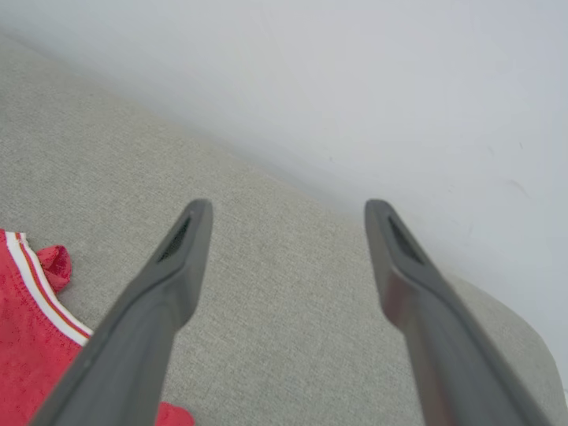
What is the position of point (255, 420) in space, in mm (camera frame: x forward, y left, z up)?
(290, 21, -152)

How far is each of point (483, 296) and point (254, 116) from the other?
0.406m

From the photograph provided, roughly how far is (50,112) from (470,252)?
60.8 centimetres

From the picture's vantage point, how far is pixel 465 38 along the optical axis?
42.6cm

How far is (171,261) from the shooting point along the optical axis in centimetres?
8.7

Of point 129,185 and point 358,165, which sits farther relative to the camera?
point 358,165

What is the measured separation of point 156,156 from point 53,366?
25.4 cm

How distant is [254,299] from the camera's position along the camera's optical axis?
1.154ft

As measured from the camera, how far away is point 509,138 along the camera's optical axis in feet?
1.549

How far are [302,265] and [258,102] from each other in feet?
0.984

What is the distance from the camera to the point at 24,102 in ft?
1.441

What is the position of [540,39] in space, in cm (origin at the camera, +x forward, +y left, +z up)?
(39.9, -27.8, 18.7)

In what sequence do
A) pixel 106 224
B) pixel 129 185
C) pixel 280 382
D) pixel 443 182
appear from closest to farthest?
pixel 280 382
pixel 106 224
pixel 129 185
pixel 443 182

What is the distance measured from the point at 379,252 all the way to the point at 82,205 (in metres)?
0.344

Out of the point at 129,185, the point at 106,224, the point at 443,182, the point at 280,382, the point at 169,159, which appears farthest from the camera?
the point at 443,182

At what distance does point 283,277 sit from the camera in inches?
14.83

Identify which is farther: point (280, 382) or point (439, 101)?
point (439, 101)

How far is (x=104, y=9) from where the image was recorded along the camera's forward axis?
595 millimetres

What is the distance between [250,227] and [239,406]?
0.569ft

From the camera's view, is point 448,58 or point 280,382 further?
point 448,58

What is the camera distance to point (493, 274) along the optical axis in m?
0.602

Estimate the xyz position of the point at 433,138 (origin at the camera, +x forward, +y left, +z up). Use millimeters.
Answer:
(511, -201, 100)

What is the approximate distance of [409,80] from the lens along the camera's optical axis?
0.477 m
